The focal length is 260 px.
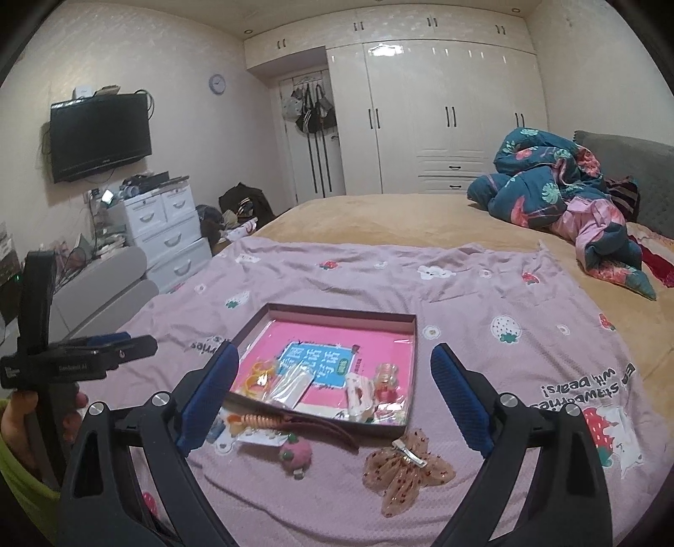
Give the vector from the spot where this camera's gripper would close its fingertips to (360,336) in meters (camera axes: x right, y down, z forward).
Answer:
(0.046, 0.073, 0.331)

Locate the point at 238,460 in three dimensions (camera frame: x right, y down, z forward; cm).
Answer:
(-12.1, 23.3, 24.8)

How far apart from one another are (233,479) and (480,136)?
2954mm

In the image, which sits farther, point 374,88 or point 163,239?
point 374,88

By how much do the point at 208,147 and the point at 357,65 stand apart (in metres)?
1.73

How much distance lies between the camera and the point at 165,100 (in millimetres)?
1352

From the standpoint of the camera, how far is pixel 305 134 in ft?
10.03

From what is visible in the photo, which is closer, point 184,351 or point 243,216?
point 184,351

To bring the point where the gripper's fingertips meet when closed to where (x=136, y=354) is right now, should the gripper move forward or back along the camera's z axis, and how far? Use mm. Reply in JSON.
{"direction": "forward", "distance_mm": 27}

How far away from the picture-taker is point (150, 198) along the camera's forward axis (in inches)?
46.03

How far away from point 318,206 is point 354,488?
148.1 centimetres

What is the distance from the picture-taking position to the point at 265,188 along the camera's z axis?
2.99 m

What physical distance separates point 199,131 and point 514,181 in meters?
2.39

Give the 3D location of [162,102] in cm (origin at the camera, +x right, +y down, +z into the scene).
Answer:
(-134.2, -136.0, 133.0)

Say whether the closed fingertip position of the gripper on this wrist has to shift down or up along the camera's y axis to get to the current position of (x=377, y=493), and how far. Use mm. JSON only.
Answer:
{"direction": "down", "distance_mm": 199}

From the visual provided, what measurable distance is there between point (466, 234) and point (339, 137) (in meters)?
2.11

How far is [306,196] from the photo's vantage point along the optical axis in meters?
3.50

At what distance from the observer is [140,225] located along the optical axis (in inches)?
44.41

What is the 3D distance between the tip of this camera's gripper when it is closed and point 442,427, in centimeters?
25.0

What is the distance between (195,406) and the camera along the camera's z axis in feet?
0.23

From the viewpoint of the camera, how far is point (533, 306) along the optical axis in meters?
0.42

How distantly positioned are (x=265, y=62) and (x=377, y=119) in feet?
5.01

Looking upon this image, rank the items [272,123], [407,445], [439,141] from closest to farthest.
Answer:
1. [407,445]
2. [439,141]
3. [272,123]

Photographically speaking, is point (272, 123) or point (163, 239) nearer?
point (163, 239)

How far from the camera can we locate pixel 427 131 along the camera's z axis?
2198 millimetres

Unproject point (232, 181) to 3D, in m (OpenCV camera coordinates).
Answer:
(-1.045, -0.979, 2.380)

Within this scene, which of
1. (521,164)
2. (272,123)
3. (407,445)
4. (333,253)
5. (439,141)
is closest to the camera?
(407,445)
